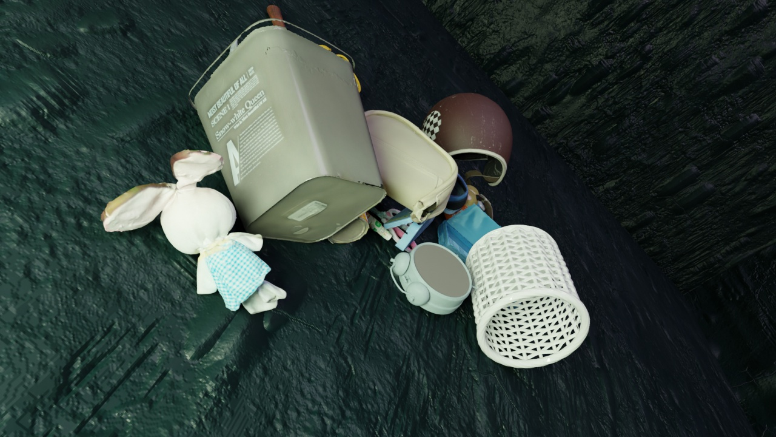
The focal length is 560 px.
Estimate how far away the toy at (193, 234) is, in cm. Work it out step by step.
Edge pixels: (175, 153), (254, 314)
Actual size ≈ 19.4 cm
Apparent size = √((254 - 175)² + (314 - 153)²) = 179 px
Depth = focal length × actual size / apparent size = 560 × 19.4 / 179 = 60.7 cm
